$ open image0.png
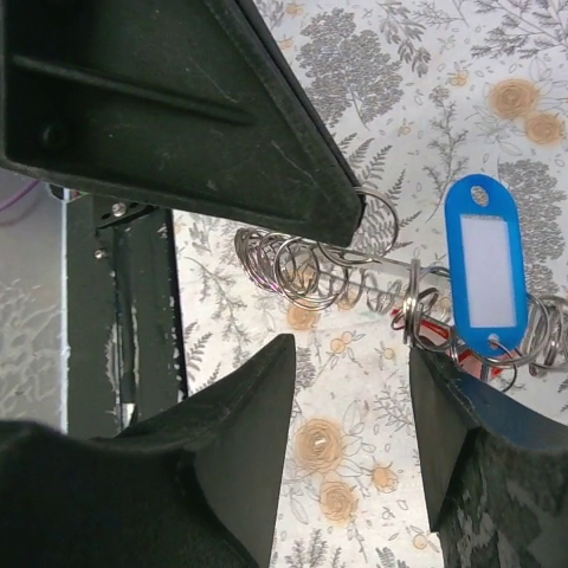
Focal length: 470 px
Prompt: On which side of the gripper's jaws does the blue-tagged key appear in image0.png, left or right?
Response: right

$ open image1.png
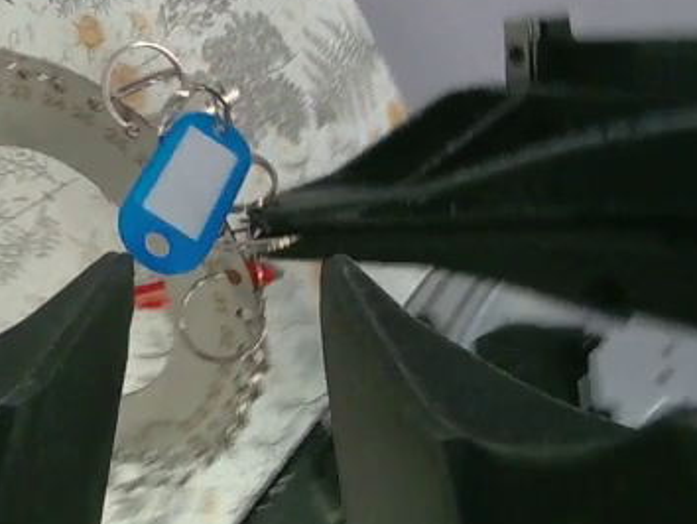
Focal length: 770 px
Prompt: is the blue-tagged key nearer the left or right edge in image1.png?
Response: left

